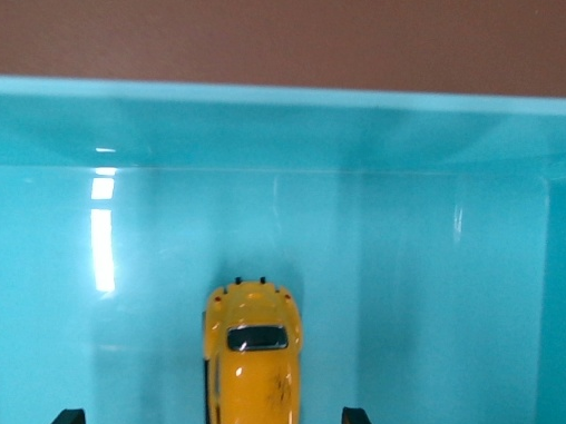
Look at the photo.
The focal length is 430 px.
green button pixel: no green button in this image
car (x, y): <253, 388>
